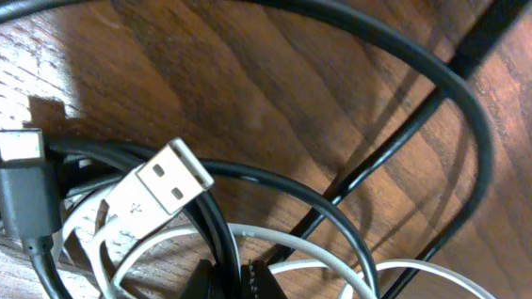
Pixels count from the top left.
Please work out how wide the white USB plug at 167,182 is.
0.013 meters

